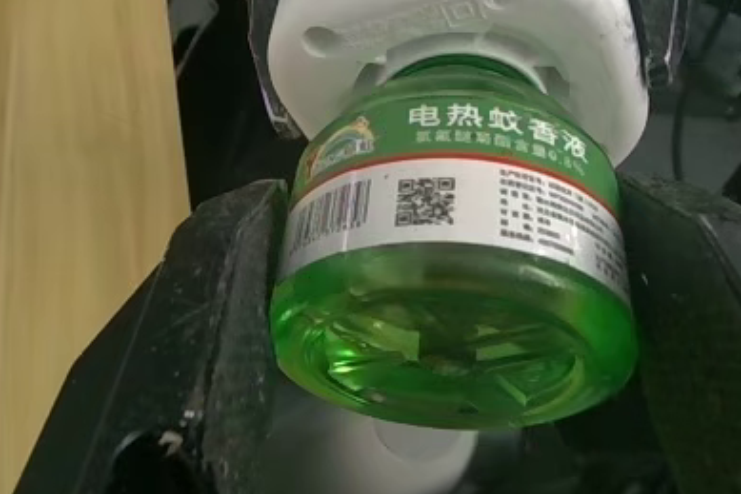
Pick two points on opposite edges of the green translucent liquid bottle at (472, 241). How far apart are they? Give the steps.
Actual size ≈ 3.7 cm
Edge pixels: (283, 264), (618, 225)
Size in the image = √((618 - 283)² + (264 - 225)²) = 337 px
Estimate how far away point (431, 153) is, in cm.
7.9
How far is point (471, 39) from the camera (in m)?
0.102
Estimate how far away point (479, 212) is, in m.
0.074
